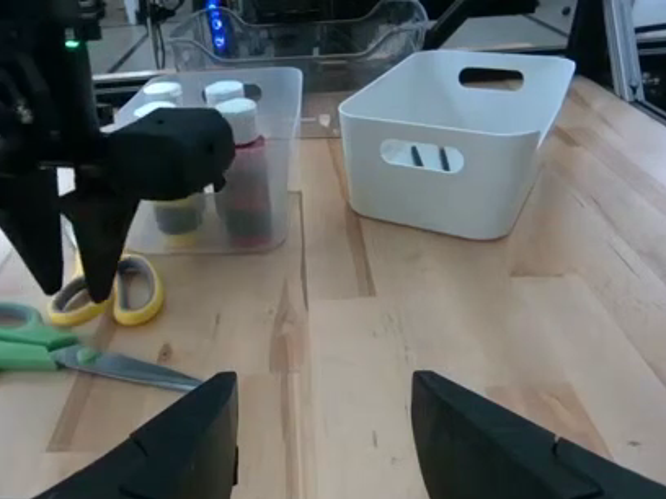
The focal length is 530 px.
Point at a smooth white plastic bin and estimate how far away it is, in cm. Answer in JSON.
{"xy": [425, 108], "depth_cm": 50.1}
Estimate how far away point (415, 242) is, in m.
0.381
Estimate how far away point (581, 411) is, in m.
0.252
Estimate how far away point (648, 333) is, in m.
0.290
